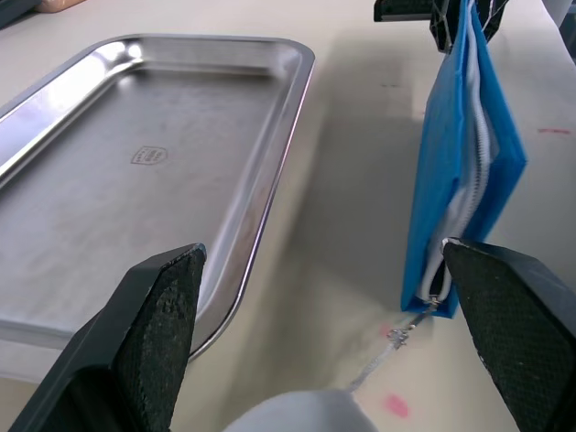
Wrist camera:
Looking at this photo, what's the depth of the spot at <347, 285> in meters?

About 0.163 meters.

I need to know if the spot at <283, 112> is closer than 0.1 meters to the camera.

Nope.

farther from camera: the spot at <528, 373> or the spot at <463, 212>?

The spot at <463, 212>.

